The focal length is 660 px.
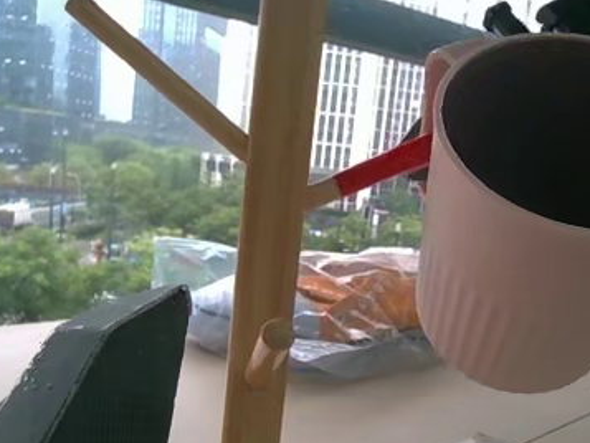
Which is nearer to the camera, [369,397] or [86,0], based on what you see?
[86,0]

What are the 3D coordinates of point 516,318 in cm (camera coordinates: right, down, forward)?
(6.3, 2.8, 17.9)

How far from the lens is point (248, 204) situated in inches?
8.66

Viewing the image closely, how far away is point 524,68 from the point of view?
19.1cm

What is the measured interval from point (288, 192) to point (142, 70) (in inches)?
2.40

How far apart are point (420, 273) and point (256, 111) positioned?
0.077m

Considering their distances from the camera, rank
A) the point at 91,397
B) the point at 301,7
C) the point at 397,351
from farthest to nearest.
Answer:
the point at 397,351
the point at 301,7
the point at 91,397

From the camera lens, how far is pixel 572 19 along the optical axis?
0.747ft

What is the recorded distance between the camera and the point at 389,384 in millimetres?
546

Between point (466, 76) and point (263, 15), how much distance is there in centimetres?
6.7

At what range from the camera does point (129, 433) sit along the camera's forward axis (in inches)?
2.98

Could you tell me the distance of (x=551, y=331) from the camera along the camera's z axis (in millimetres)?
180

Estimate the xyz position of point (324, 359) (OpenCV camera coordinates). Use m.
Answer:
(0.024, 0.110, 0.511)

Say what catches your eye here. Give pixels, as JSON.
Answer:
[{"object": "mug", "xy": [556, 215]}]

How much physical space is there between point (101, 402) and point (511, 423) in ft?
1.540

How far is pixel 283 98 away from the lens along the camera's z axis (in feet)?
0.697

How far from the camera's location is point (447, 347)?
22.1cm

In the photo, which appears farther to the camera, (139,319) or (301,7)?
(301,7)
